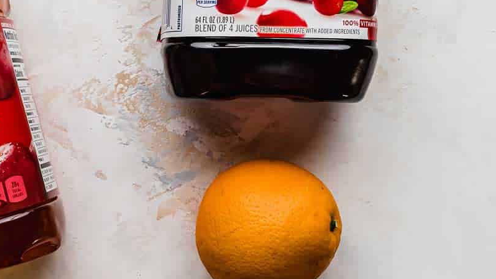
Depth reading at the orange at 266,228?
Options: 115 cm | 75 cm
75 cm
